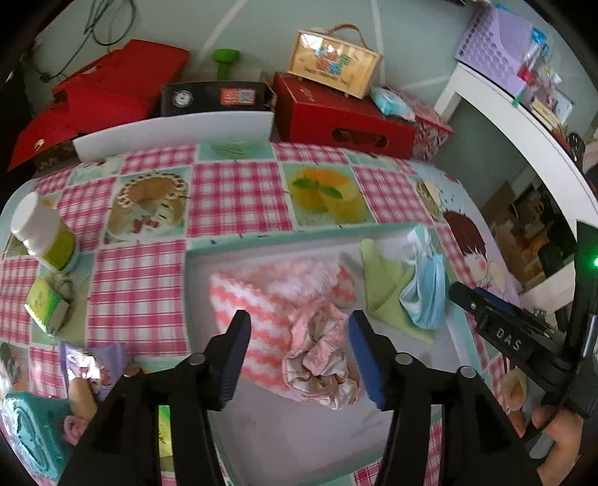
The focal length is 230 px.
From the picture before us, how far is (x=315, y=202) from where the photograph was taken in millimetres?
290

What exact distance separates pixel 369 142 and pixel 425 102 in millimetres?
405

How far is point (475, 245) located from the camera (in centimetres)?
33.4

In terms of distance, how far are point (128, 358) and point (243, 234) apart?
0.18 metres

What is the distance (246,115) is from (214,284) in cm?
29.5

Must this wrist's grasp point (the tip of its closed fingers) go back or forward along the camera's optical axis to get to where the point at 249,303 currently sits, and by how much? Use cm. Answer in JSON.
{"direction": "forward", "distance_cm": 4.1}

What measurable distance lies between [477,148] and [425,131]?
614mm

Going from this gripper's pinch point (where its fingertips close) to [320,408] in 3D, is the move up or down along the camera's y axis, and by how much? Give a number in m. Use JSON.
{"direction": "down", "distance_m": 0.099}

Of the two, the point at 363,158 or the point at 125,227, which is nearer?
the point at 125,227

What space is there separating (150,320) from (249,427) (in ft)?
0.43

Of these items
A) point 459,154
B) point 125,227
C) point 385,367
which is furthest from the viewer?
point 459,154

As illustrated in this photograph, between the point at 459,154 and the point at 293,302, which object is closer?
the point at 293,302

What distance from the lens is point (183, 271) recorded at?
0.18 metres

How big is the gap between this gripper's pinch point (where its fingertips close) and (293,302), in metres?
0.05

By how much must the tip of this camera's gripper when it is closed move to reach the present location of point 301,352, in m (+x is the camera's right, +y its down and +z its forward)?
(0.003, 0.037, 0.032)

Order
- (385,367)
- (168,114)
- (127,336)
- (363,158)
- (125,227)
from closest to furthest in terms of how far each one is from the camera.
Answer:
(385,367) < (127,336) < (125,227) < (168,114) < (363,158)

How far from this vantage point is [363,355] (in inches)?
3.52

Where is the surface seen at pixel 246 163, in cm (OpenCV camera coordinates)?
(-7.3, -13.2, 29.8)

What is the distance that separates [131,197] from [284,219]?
0.676 ft

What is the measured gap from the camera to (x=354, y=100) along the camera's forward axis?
1.469 ft

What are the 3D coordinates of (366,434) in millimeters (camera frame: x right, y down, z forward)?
(65, 169, 163)

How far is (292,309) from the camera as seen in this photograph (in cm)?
17.9

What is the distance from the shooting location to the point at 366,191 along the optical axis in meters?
0.33

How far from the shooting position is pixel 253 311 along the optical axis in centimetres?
17.1

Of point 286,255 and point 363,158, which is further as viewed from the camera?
point 363,158

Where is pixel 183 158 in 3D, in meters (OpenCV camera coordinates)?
(-0.165, -0.142, 0.279)

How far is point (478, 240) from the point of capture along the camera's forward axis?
1.120ft
